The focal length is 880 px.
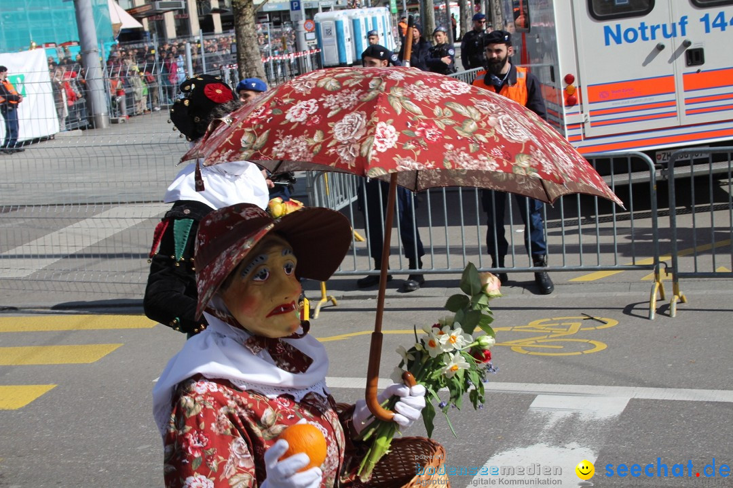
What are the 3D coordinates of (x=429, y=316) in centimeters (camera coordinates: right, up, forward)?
(51, -58, 699)

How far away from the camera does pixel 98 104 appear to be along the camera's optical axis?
15.0m

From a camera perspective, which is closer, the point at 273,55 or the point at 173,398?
the point at 173,398

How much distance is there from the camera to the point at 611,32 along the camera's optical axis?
9414 millimetres

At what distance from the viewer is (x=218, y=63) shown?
88.9 feet

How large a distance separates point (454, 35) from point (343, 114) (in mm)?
35003

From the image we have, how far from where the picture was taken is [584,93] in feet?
31.3

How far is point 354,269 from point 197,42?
26.1 meters

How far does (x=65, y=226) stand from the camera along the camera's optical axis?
9719mm

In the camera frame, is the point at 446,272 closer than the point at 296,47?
Yes

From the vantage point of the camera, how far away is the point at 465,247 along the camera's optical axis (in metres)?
8.98

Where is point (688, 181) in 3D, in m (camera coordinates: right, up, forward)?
(3.98, 0.78, 10.83)

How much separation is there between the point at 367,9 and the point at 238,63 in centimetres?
2561

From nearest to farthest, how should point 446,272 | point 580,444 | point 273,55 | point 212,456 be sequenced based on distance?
point 212,456 < point 580,444 < point 446,272 < point 273,55

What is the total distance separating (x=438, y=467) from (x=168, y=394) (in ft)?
2.57

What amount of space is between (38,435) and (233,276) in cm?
333

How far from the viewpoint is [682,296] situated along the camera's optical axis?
6.70m

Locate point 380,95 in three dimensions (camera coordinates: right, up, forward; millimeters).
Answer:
(35, 374, 2195)

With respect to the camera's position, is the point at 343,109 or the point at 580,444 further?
the point at 580,444

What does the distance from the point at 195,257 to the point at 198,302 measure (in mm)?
183

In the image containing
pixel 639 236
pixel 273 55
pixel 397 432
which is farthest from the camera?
pixel 273 55

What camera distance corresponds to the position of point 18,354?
22.5 feet

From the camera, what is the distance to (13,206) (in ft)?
34.0
